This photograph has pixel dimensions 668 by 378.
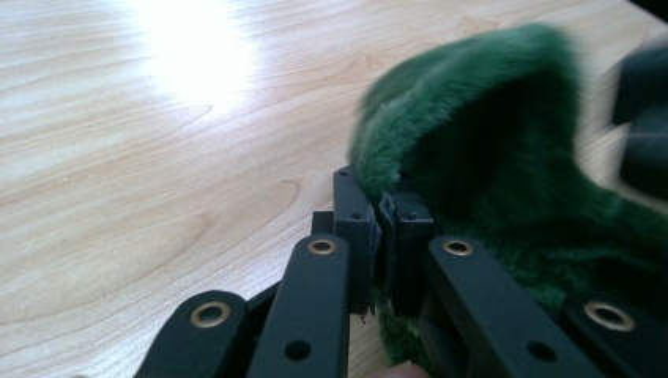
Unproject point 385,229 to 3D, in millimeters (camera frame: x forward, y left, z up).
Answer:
(89, -14, -11)

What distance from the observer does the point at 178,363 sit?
0.049 metres

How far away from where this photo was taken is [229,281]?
5.31 inches

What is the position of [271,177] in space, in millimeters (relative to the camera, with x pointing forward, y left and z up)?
(165, 29, 5)

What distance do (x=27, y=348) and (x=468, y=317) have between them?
0.140 metres

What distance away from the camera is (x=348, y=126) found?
190 millimetres

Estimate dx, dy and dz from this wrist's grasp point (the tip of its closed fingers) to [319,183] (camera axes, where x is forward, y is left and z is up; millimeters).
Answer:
(55, 17, 9)

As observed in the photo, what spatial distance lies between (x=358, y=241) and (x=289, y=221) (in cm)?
7.6

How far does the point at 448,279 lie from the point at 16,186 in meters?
0.174

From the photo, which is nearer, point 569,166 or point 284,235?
point 569,166

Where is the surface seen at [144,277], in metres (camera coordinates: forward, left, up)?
(0.130, 0.072, -0.035)

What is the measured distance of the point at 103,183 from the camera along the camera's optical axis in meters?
0.149

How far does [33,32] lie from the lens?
194 mm

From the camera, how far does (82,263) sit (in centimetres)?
13.0

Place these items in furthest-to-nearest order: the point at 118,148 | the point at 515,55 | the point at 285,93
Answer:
the point at 285,93
the point at 118,148
the point at 515,55

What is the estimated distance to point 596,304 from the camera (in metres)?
0.056

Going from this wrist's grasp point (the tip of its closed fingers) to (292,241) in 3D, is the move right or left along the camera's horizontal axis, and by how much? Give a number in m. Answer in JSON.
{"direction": "left", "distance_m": 0.028}

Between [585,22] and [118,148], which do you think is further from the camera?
[585,22]

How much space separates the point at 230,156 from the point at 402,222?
11.3cm

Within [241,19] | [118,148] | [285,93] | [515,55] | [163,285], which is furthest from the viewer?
[241,19]

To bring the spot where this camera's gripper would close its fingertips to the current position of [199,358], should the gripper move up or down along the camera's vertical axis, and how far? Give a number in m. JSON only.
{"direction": "down", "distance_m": 0.018}

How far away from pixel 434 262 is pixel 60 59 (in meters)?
0.224

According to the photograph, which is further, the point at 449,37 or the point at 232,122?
the point at 449,37

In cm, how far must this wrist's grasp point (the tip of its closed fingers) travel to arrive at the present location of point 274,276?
5.2

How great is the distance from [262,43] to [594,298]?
0.217m

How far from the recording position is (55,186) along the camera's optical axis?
0.145m

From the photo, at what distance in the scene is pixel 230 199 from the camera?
155 mm
